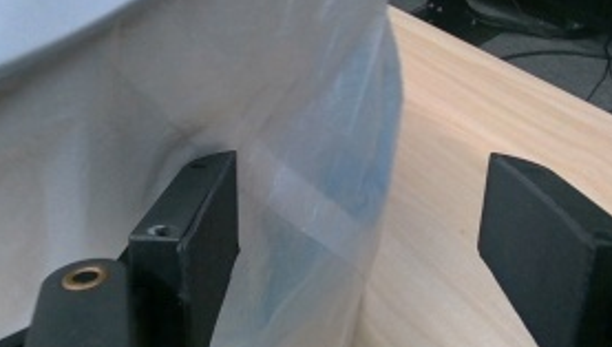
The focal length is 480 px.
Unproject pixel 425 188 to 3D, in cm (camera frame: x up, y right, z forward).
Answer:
(-1.1, 8.6, 34.4)

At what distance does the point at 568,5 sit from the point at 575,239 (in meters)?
1.72

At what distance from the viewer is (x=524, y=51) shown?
60.08 inches

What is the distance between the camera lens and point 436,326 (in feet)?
0.90

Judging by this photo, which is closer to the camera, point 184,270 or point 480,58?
point 184,270

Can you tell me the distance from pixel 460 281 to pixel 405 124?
0.15 metres

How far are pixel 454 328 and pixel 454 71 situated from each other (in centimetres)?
24.4

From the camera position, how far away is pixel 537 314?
8.3cm

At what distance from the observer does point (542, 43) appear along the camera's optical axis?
154.7 centimetres

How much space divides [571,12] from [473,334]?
61.84 inches

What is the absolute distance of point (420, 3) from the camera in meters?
1.69

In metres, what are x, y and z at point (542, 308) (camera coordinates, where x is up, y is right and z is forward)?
(-0.023, 0.040, 0.081)

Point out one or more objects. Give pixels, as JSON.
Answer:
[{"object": "bag", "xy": [67, 184]}]

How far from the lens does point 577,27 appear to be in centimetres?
152.1

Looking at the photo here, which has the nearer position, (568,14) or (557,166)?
(557,166)

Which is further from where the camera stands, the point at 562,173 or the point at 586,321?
the point at 562,173

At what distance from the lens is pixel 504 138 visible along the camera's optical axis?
36.5 cm

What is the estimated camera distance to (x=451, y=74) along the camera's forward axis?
429 mm
